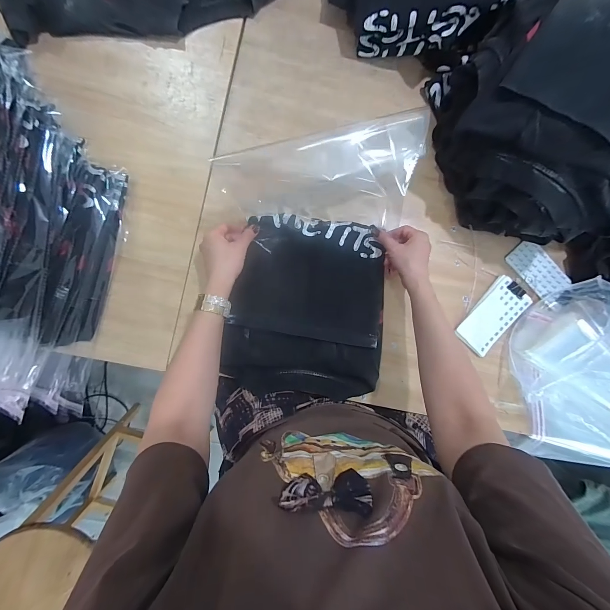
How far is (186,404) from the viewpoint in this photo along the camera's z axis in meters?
0.35

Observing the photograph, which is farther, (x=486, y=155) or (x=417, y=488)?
(x=486, y=155)

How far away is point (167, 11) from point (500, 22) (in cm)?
54.7

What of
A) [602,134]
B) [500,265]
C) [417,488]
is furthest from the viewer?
[500,265]

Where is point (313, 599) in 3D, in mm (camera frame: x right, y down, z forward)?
(5, 179, 175)

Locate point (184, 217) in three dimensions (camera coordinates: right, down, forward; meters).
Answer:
(-0.216, -0.156, 0.515)

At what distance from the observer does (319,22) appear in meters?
0.53

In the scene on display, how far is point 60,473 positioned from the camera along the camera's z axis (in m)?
0.95

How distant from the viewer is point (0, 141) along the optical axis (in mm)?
342

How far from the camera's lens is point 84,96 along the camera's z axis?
488 mm

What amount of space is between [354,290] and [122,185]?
43.8 cm

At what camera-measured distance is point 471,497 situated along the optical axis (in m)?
0.26

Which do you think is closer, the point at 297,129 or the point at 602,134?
the point at 602,134

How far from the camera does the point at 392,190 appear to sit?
0.47 metres

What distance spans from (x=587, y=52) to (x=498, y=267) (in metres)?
0.31

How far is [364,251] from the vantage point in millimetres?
510

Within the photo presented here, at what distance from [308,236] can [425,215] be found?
232 millimetres

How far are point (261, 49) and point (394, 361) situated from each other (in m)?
0.61

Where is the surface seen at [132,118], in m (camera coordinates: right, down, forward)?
(-0.303, -0.328, 0.504)

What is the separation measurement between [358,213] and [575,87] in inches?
11.99

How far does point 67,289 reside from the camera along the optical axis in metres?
0.46

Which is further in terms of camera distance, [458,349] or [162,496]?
[458,349]

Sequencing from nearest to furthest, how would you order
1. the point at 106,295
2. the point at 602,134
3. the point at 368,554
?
the point at 368,554, the point at 602,134, the point at 106,295
